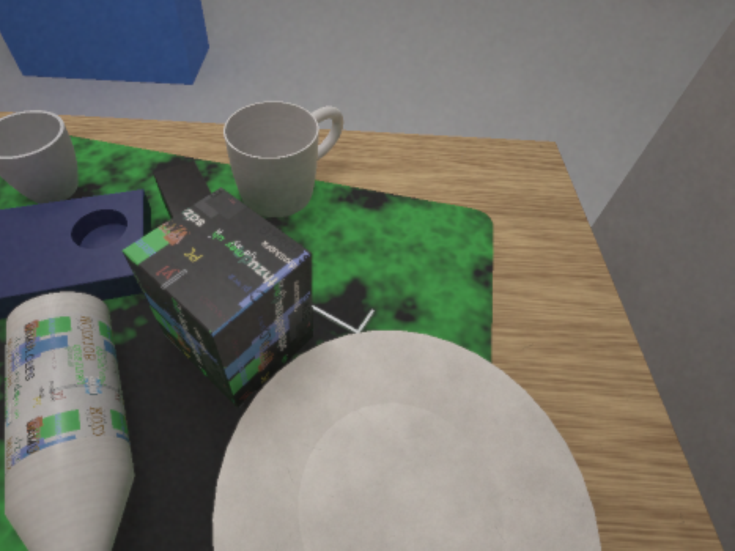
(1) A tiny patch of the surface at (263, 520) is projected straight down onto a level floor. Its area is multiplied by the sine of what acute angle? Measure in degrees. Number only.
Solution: 68
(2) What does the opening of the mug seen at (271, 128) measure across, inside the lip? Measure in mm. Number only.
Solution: 68
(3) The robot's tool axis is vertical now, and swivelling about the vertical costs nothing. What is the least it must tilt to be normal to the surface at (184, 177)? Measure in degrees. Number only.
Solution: 0
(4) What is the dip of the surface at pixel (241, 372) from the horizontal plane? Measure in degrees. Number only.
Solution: 90
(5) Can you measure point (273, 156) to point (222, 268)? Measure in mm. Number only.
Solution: 196
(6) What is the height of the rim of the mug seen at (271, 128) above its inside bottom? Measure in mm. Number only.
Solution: 63
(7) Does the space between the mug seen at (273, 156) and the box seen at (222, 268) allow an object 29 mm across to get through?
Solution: yes
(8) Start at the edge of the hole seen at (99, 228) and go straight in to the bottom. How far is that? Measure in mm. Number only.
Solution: 17
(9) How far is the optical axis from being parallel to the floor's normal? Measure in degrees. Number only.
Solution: 37
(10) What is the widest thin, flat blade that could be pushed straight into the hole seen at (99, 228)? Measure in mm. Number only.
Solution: 39
